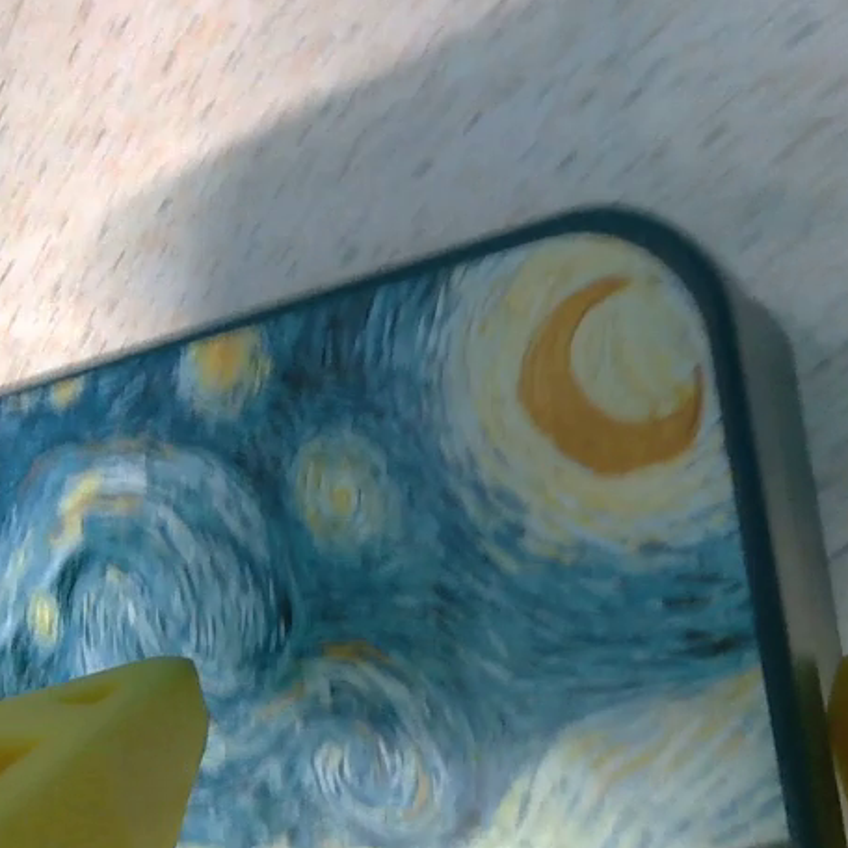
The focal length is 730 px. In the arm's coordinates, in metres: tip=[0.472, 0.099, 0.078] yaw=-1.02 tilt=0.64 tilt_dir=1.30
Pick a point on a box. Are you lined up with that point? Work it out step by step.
Box: pixel (463, 583)
Where the gripper would land if lowered vertically: (513, 692)
Error right in the image ≈ -0.004 m
Error up in the image ≈ 0.015 m
Image right, in the arm's axes = (cos(yaw), sin(yaw)) = (cos(-1.02), sin(-1.02)) = (0.523, -0.852)
Image up, in the arm's axes = (-sin(yaw), cos(yaw)) = (0.852, 0.523)
Move = error right · image right + error up · image up = -0.004 · (0.523, -0.852) + 0.015 · (0.852, 0.523) = (0.011, 0.011) m
Target = tip + move = (0.472, 0.099) + (0.011, 0.011) = (0.483, 0.110) m
Distance to move = √(0.011² + 0.011²) = 0.016 m
Lined up (within 0.02 m)? 0.016 < 0.02, so yes
